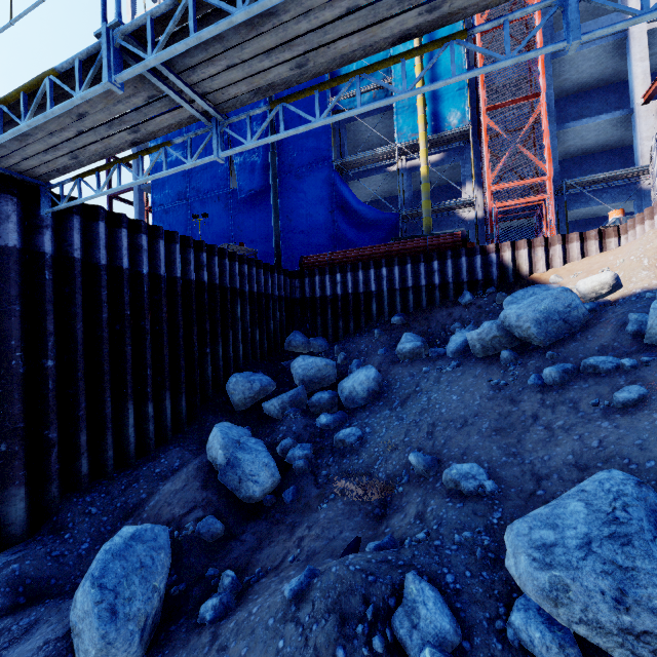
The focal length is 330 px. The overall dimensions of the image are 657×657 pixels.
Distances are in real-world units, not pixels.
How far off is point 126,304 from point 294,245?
15435mm

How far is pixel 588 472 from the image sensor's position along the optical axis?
3855 mm

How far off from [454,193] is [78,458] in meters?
25.3

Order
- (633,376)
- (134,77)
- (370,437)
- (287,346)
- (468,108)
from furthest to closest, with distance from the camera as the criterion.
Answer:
1. (468,108)
2. (287,346)
3. (370,437)
4. (633,376)
5. (134,77)

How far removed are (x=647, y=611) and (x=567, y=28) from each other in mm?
4543

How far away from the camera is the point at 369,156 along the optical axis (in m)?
20.5

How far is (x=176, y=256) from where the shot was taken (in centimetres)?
879

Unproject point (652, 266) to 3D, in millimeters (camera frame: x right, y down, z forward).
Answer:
(7522, -1442, 7629)

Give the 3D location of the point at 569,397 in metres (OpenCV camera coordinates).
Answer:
(3.85, 1.11, 5.26)

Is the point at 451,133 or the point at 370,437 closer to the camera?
the point at 370,437

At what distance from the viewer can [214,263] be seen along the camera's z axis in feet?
33.3

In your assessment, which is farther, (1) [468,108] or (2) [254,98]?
(1) [468,108]

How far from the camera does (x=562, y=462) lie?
4.19 meters

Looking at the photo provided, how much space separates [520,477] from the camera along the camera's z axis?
4320 mm

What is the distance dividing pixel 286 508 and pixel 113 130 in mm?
6793

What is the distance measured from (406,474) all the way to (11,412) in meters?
6.71

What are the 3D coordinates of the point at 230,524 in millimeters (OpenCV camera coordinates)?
(-1734, 3458, 5809)

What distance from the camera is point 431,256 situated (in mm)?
12742

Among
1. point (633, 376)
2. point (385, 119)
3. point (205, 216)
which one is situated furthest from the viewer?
point (385, 119)

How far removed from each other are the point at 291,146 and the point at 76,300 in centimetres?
1954

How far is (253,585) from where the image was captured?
15.3 feet

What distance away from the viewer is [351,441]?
7254 millimetres

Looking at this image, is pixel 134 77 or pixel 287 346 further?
pixel 287 346
